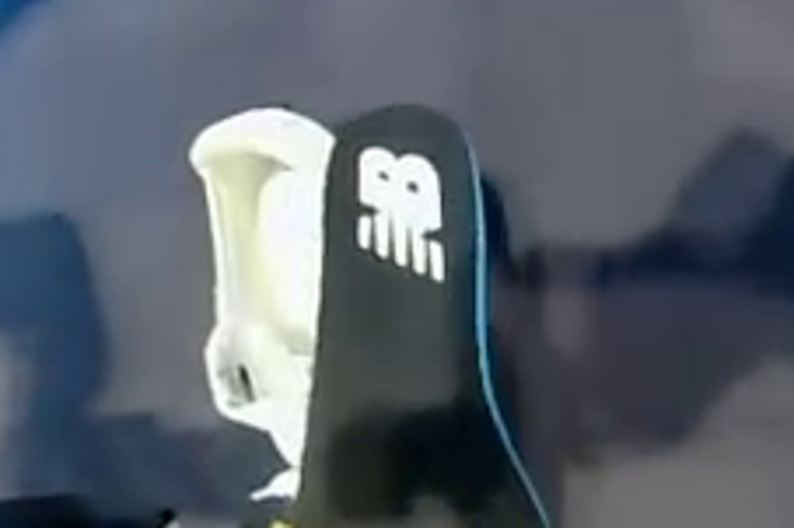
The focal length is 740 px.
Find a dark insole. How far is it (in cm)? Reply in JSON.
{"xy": [414, 477], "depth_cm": 24.2}
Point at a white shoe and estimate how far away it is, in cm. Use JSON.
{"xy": [257, 162], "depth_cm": 36.2}
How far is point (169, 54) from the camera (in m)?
0.48
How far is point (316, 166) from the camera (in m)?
0.37
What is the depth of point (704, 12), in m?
0.39
